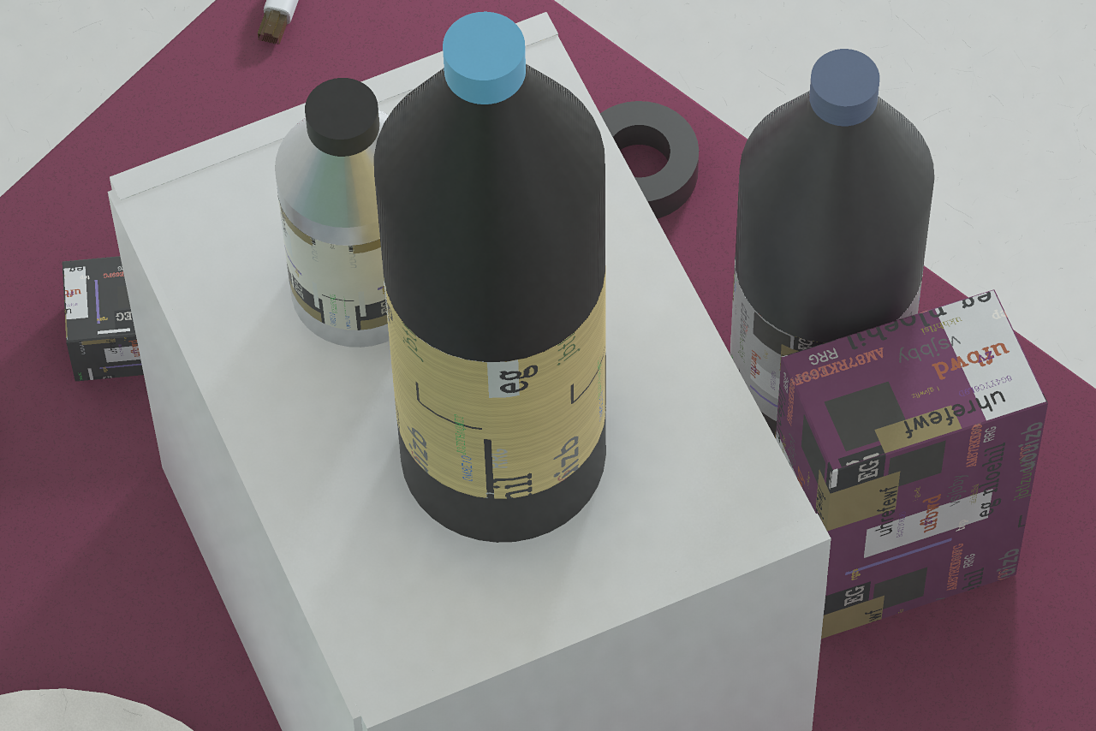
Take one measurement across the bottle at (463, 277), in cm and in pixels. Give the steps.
Actual span ≈ 8.7 cm
Endpoints: (383, 278), (605, 276)
Span in the image = sqrt((605 - 383)^2 + (278 - 276)^2) = 222 px
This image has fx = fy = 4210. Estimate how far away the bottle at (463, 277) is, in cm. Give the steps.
Depth = focal length * actual span / span in the image = 4210 * 8.7 / 222 = 165.0 cm
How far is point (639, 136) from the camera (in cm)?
217.6
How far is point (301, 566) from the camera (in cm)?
177.4
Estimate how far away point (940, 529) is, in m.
1.982
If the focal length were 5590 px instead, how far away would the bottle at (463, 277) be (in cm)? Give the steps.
Depth = focal length * actual span / span in the image = 5590 * 8.7 / 222 = 219.1 cm
